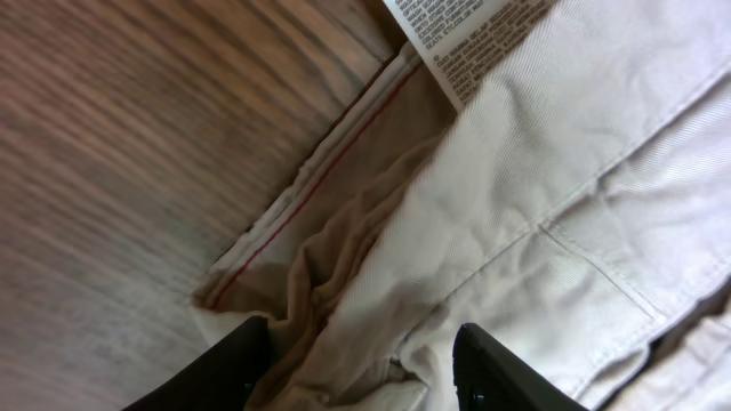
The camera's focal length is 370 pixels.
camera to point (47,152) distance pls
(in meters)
0.101
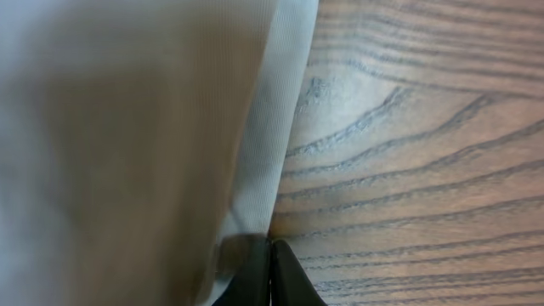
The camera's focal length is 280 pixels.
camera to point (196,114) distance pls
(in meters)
0.099
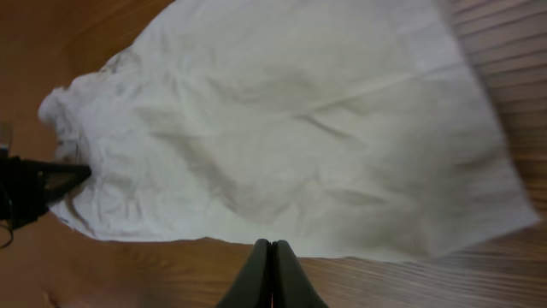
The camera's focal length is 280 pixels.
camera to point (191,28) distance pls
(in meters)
0.311
